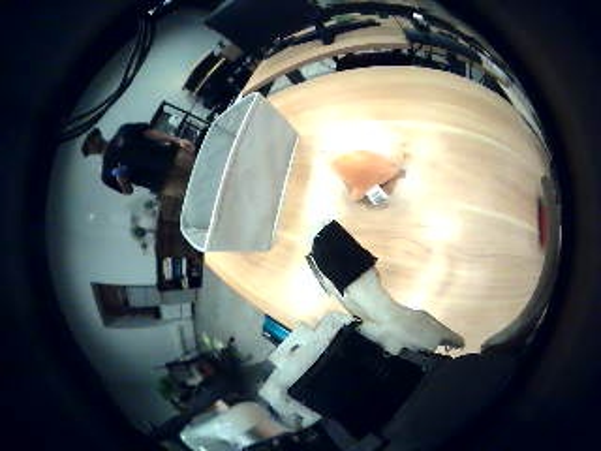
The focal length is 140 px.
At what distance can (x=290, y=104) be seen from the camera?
0.39 meters

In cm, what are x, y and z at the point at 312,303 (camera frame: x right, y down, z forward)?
(3.0, 16.7, 25.9)

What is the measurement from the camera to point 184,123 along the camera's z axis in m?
1.59

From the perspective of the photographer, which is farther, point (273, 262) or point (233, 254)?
point (233, 254)

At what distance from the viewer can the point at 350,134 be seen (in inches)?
10.53

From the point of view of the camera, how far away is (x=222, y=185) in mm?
206

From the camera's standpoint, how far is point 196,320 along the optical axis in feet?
7.36

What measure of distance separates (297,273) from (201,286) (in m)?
2.78

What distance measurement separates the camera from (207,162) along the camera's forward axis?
1.159 ft

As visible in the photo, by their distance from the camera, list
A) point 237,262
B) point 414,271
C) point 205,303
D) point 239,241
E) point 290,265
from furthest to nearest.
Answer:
point 205,303 > point 237,262 > point 290,265 > point 239,241 > point 414,271

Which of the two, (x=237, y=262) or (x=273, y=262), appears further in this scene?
(x=237, y=262)

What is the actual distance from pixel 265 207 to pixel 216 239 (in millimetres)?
122

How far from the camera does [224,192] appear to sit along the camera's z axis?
212 millimetres

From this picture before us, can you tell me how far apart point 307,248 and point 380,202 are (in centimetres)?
16.8

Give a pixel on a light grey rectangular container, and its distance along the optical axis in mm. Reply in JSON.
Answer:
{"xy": [239, 179], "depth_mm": 232}

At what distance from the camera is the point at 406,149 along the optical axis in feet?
0.66

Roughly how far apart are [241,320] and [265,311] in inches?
62.58

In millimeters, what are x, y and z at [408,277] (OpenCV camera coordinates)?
(177, 89, 178)
